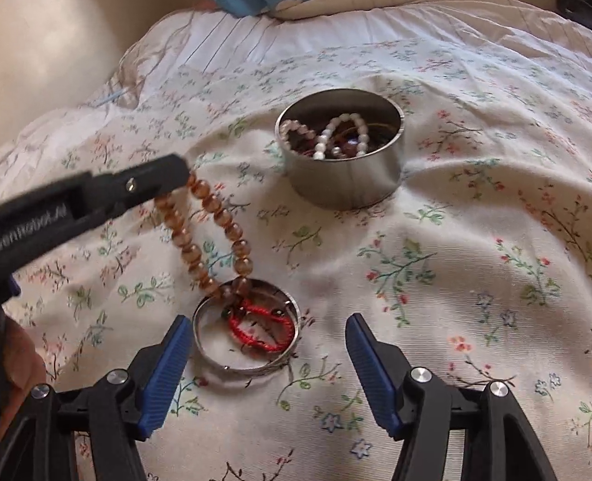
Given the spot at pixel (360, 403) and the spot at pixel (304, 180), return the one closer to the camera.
the spot at pixel (360, 403)
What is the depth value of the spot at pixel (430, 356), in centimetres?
11.9 centimeters
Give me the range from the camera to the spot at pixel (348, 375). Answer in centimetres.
12.4 centimeters
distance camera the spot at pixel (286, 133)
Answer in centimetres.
21.0 centimeters
